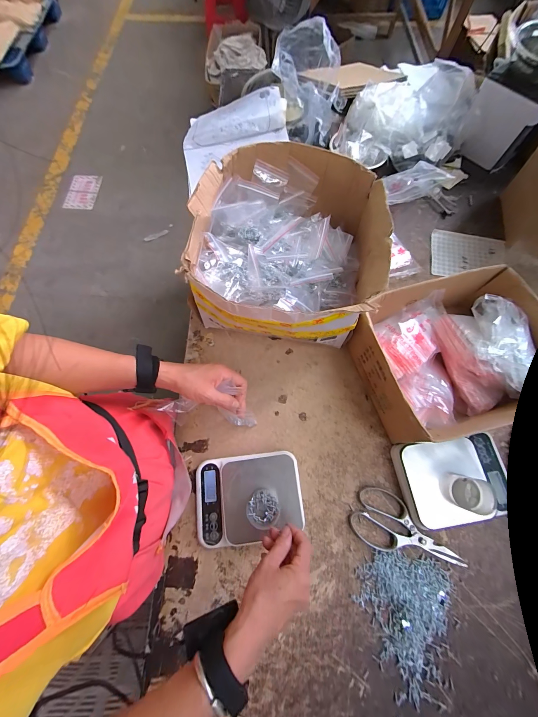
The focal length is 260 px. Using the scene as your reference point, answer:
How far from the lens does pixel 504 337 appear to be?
0.488 m

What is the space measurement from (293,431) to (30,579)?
0.414 m

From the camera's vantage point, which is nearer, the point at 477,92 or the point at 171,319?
the point at 477,92

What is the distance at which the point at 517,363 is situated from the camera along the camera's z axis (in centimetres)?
47.1

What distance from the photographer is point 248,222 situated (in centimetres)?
49.9

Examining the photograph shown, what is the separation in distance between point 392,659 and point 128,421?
584 millimetres

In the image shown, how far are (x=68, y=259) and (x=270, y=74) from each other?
5.809 feet

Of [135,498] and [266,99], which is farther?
[266,99]

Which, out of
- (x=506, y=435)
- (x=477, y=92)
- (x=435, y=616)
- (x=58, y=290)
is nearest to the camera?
(x=435, y=616)

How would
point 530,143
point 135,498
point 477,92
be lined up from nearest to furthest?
point 135,498 → point 477,92 → point 530,143

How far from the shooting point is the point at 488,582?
0.462 m

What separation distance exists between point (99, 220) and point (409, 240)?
210.2 centimetres

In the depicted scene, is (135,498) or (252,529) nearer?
(135,498)

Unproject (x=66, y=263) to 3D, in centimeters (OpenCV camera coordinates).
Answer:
(-143.6, -67.5, 186.6)

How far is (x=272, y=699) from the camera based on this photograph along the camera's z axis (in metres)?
0.412

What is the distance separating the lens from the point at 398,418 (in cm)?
46.4

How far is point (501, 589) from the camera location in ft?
1.501

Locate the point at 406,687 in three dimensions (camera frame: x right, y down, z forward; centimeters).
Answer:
(21.9, 52.2, 41.8)

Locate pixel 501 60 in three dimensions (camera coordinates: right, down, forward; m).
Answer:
(0.615, -0.787, 0.694)

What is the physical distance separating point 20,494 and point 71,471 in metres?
0.052

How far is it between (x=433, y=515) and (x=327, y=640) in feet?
0.903

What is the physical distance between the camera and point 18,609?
0.168 metres

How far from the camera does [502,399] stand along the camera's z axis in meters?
0.530
